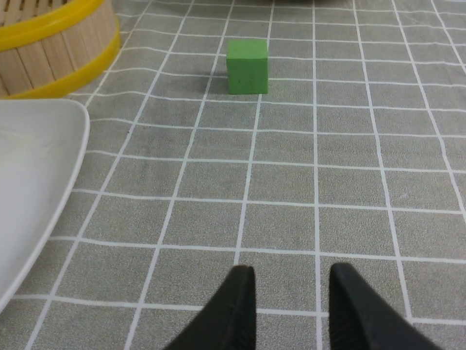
Q: Of the green cube near column 246, row 55 and the plate near column 13, row 186, which sits deeper in the scene?
A: green cube
Q: Quick one: is the green cube near column 246, row 55 under 7.2 cm wide?
A: Yes
